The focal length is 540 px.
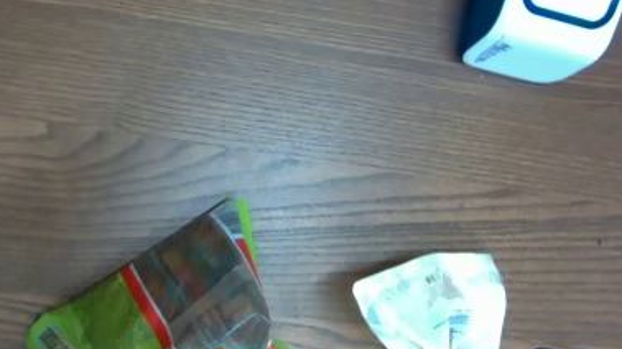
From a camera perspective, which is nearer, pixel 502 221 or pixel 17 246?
pixel 17 246

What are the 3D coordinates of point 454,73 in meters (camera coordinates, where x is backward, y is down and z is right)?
(-0.459, -0.082, 0.114)

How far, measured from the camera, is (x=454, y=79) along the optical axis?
1.503 feet

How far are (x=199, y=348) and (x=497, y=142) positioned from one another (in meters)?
0.29

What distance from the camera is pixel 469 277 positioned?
41.4 cm

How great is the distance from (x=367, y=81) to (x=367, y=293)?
0.551ft

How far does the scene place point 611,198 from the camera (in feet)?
1.60

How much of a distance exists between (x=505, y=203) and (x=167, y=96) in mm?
284

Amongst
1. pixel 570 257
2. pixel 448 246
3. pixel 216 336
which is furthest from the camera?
pixel 570 257

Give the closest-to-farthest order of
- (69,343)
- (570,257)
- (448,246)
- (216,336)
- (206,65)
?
(216,336), (69,343), (206,65), (448,246), (570,257)

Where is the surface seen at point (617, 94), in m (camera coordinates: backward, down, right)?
(-0.501, -0.068, 0.258)

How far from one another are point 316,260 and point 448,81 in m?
0.18

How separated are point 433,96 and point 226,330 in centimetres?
25.6

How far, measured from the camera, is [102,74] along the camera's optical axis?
377mm

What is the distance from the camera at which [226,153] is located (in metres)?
0.40

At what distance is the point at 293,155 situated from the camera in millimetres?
413

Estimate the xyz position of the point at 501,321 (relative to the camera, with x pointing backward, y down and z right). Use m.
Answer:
(-0.422, 0.111, 0.140)

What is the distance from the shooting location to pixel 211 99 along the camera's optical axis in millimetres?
399

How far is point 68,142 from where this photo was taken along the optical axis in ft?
1.20

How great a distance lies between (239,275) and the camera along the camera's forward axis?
0.33m

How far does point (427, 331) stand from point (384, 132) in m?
0.15

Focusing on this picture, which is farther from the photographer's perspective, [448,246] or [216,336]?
[448,246]

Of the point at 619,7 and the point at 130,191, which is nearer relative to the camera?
the point at 130,191
